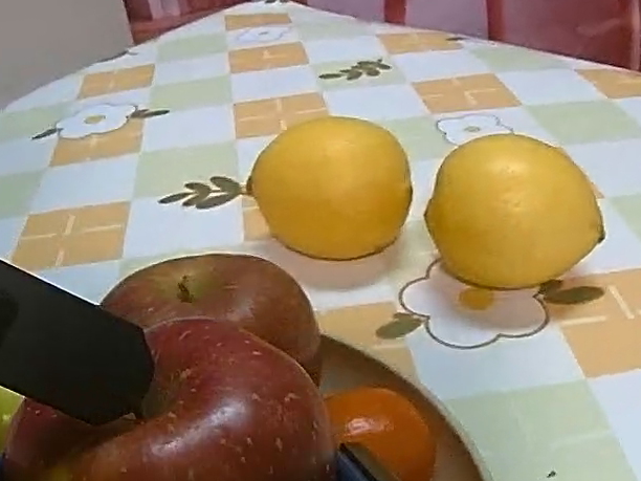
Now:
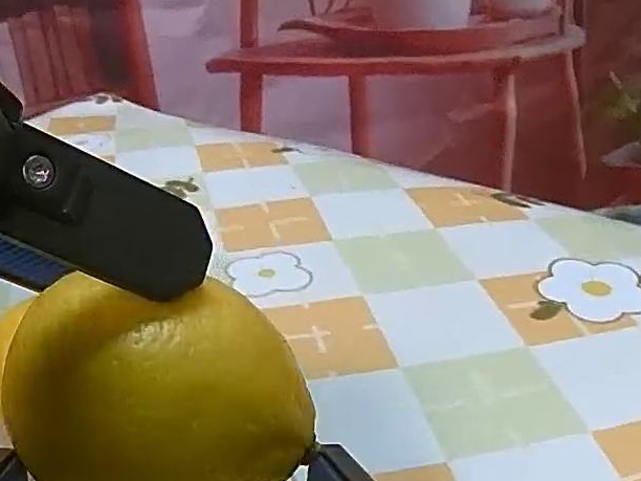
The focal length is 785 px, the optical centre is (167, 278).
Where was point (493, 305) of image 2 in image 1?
out of view
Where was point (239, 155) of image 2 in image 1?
[417, 42]
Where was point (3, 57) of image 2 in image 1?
out of view
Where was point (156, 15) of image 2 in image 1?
out of view
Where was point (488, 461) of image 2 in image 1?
out of view
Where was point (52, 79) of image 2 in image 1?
out of view
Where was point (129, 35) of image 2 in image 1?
out of view
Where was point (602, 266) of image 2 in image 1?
out of view
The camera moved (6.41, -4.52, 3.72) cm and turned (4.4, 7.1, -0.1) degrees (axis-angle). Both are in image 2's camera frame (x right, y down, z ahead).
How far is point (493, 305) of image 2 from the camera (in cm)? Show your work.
Same point in image 1: out of view, so can't triangulate
Depth by eye ~ 31.8 cm
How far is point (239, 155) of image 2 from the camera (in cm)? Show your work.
Same point in image 1: (417, 42)
Lens distortion: too large to triangulate
Depth by eye ~ 50.8 cm
